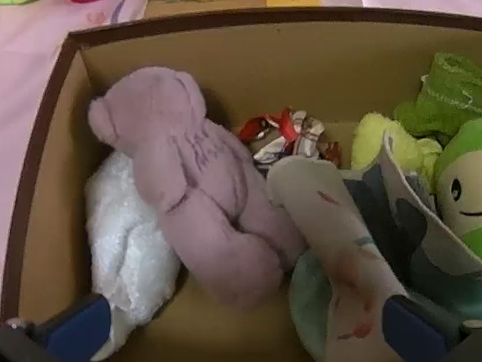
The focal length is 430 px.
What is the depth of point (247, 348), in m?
0.25
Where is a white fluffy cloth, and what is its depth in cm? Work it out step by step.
Pixel: (125, 243)
Edges: (131, 160), (136, 328)
Size in the image = √((136 - 131)² + (328 - 160)²) = 168 px
Real size ≈ 10.2 cm
Depth = focal length × real size / size in the image = 430 × 10.2 / 168 = 26.1 cm
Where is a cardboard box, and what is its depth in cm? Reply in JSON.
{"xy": [39, 179], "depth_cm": 20.3}
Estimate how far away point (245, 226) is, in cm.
26.2
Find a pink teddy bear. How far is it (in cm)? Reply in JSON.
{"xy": [200, 185], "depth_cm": 24.1}
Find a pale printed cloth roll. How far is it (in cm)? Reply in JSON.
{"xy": [339, 248], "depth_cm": 21.2}
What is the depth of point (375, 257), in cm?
20.1
